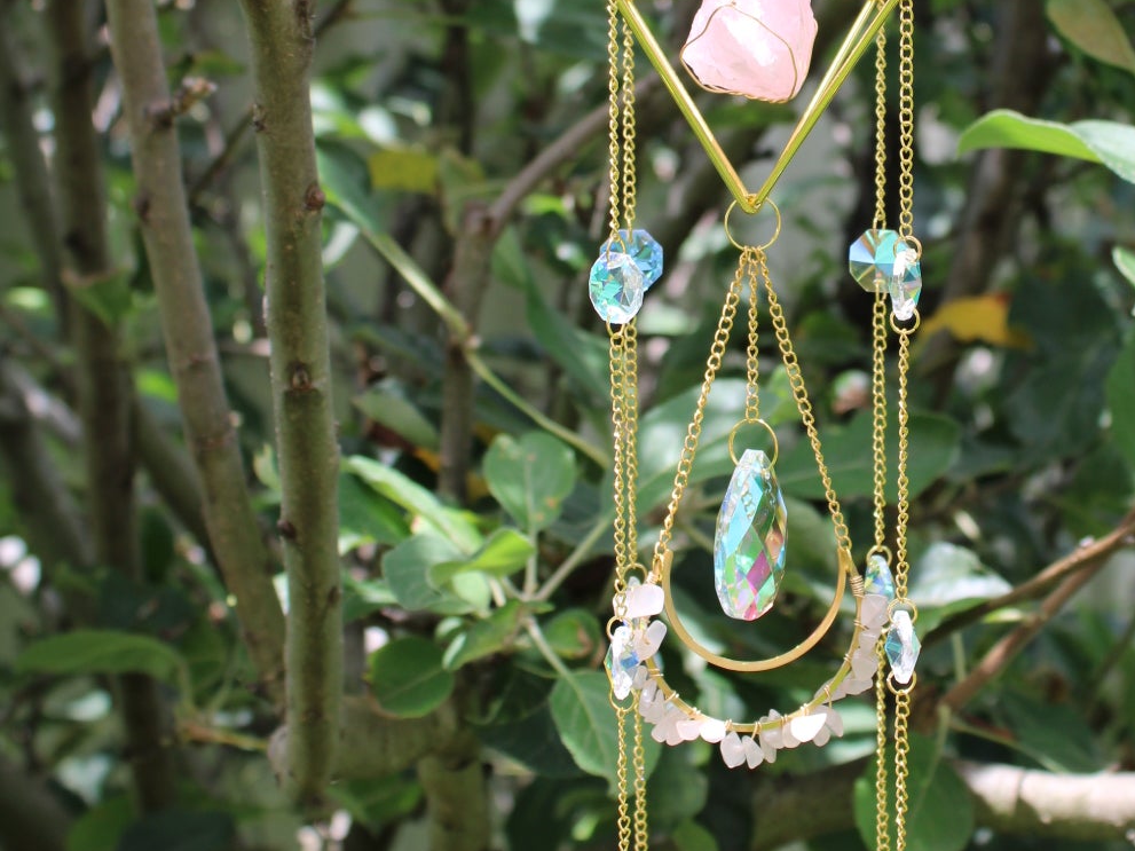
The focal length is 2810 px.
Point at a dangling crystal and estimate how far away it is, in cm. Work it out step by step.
Position in the image: (750, 537)
Edge pixels: (743, 619), (757, 448)
Size in the image = √((757 - 743)² + (619 - 448)²) = 172 px
Real size ≈ 3.9 cm
Distance from the camera = focal length × real size / size in the image = 2810 × 3.9 / 172 = 63.7 cm
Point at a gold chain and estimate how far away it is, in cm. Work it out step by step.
Position in the image: (803, 401)
Edge pixels: (757, 247), (849, 558)
Size in the image = √((849 - 757)² + (558 - 247)²) = 324 px
Real size ≈ 7.4 cm
Distance from the camera = focal length × real size / size in the image = 2810 × 7.4 / 324 = 64.2 cm
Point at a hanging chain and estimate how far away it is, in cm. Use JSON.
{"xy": [624, 848], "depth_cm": 65.7}
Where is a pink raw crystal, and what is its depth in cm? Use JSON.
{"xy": [748, 18], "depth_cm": 62.6}
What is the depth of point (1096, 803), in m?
0.730
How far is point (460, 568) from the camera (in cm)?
66.0
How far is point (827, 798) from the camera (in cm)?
78.9
